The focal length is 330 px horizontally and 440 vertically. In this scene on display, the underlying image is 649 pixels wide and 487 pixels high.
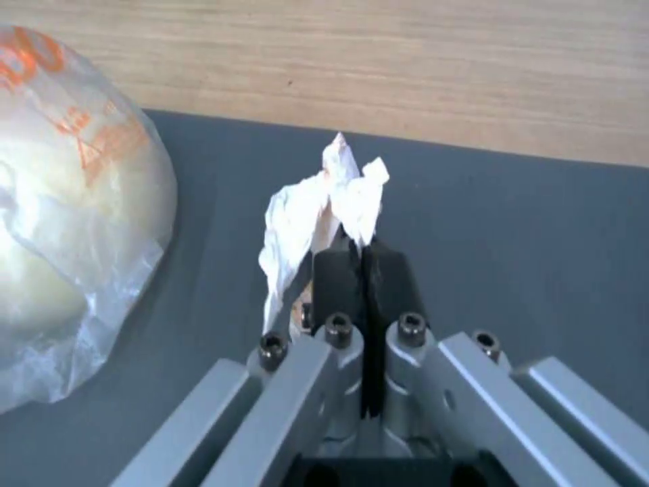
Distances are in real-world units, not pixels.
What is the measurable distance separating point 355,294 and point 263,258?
0.051m

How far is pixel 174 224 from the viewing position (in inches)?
6.47

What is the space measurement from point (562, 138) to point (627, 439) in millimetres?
204

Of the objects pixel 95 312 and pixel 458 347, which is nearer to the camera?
pixel 458 347

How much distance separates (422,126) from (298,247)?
0.122 meters

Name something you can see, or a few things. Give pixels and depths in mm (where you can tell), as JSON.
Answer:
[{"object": "knotted clear bag", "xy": [61, 230]}, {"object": "crumpled white tissue", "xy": [318, 216], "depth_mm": 139}]

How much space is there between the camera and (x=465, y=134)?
215 mm

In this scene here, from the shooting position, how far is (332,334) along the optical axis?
0.091m

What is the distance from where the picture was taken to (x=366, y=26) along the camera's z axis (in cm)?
27.4

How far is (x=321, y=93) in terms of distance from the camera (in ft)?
0.735

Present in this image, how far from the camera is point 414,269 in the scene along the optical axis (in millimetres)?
161

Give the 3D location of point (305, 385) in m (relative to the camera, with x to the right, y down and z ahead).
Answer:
(-0.004, 0.023, 0.072)

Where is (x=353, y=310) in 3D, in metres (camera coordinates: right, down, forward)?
(0.009, 0.015, 0.101)

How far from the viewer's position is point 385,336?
3.65 inches

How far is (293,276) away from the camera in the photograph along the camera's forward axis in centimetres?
13.9

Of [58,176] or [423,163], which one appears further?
[423,163]

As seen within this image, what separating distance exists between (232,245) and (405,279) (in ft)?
0.288

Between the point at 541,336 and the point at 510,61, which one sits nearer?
the point at 541,336
